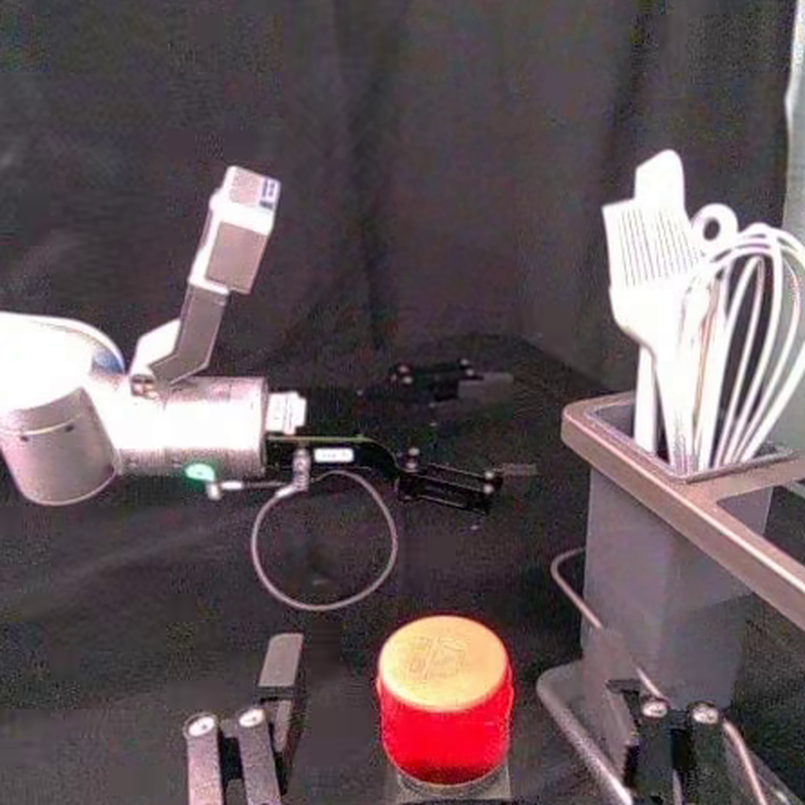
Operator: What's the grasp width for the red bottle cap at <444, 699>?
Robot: Somewhere near 3.0 cm.
